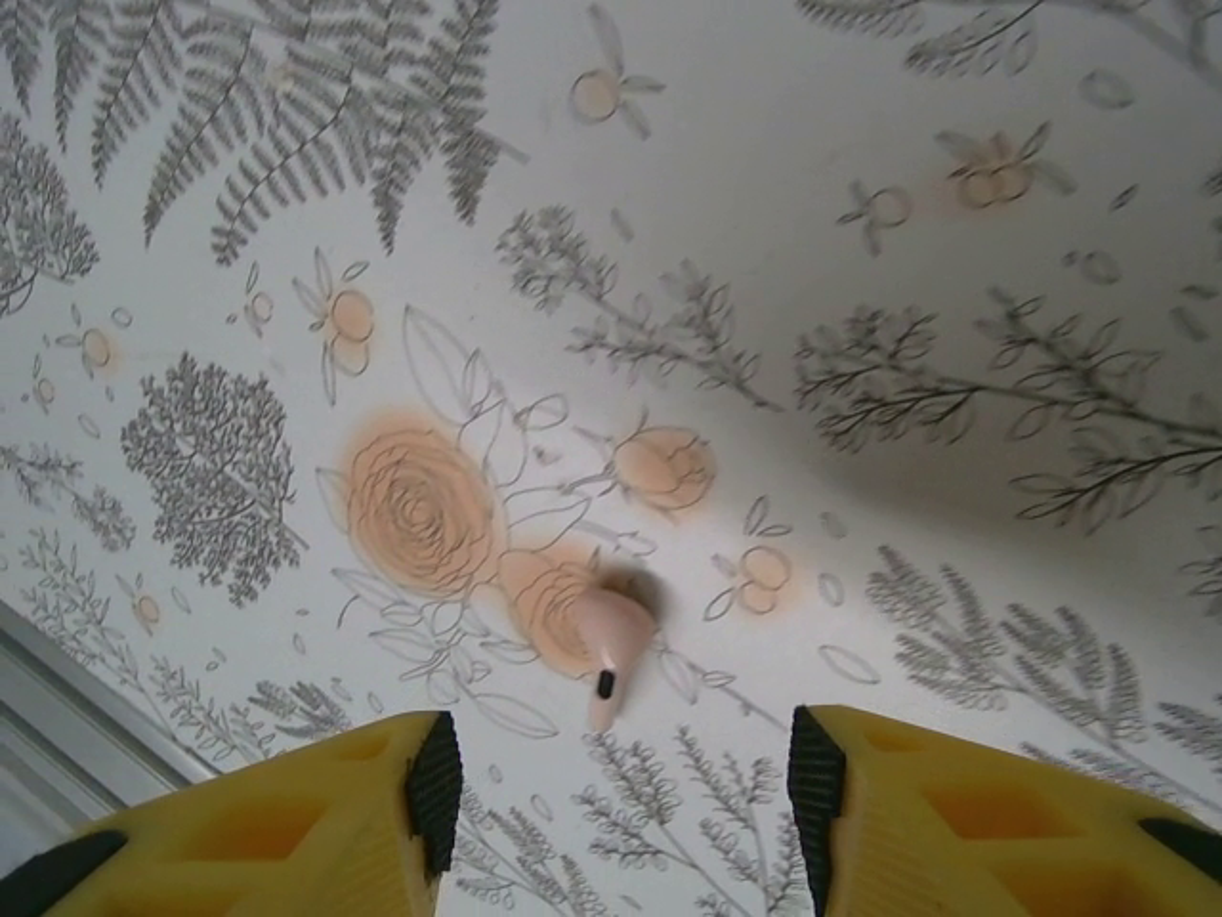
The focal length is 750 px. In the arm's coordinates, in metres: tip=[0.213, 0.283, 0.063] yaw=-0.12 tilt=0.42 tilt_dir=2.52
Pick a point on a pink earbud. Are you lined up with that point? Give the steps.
Pink earbud: at (611, 640)
Spot straight below the gripper: (723, 586)
Offset right in the picture: about -0.018 m
Offset up in the picture: about -0.009 m
Picture right, in the arm's axes = (cos(yaw), sin(yaw)) = (cos(-0.12), sin(-0.12)) = (0.993, -0.120)
Picture up, in the arm's axes = (-sin(yaw), cos(yaw)) = (0.120, 0.993)
Move = offset right * picture right + offset up * picture up = -0.018 * (0.993, -0.120) + (-0.009) * (0.120, 0.993) = (-0.019, -0.007) m
New position = tip + move = (0.213, 0.283) + (-0.019, -0.007) = (0.194, 0.276) m
Distance to move = sqrt((-0.019)^2 + (-0.007)^2) = 0.02025 m
Lined up (within 0.02 m)? 0.02025 >= 0.02, so no
